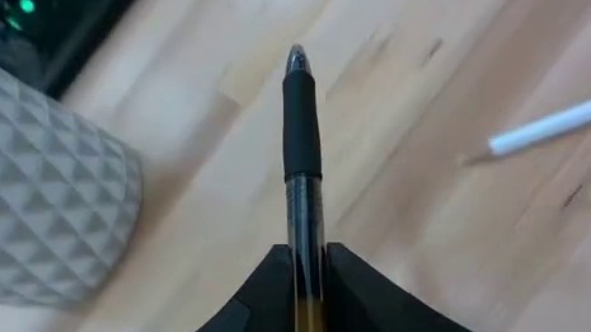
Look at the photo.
depth reading for the surface at (x=458, y=103) ... 18.7 centimeters.
point-to-point distance the surface at (x=458, y=103)–the black pen at (x=300, y=150) ... 10.8 centimeters.
the black pen at (x=300, y=150) depth estimate ... 10.8 centimeters.
farther from lens, the surface at (x=501, y=80) or the surface at (x=142, y=116) ... The surface at (x=142, y=116).
depth at the surface at (x=154, y=84) ... 31.9 centimeters.
